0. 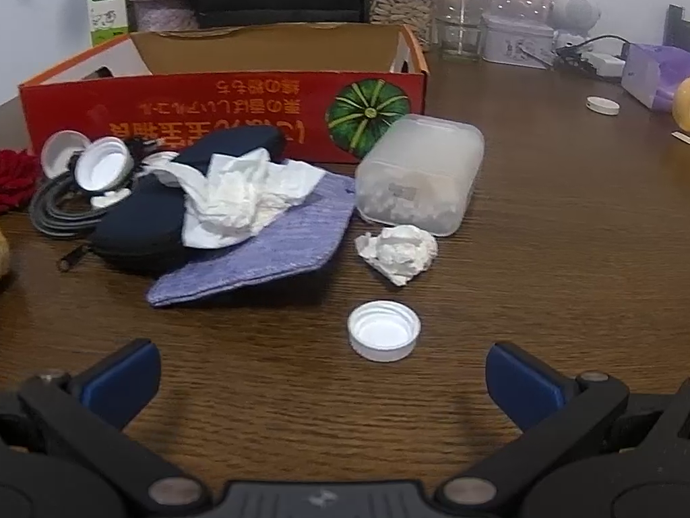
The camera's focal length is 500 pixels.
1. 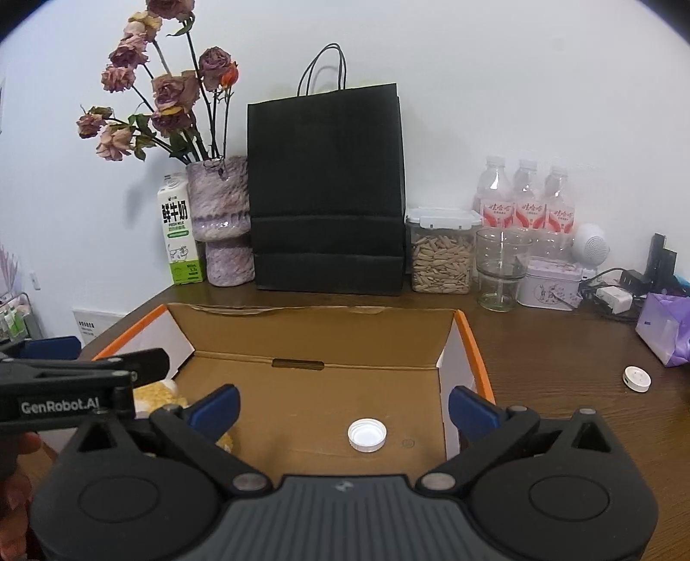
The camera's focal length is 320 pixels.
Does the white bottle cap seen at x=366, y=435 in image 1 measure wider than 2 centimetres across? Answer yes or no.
Yes.
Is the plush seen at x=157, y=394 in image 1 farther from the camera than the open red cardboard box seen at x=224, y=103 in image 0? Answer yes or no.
No.
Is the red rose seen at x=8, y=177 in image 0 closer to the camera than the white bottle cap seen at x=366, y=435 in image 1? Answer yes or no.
No.
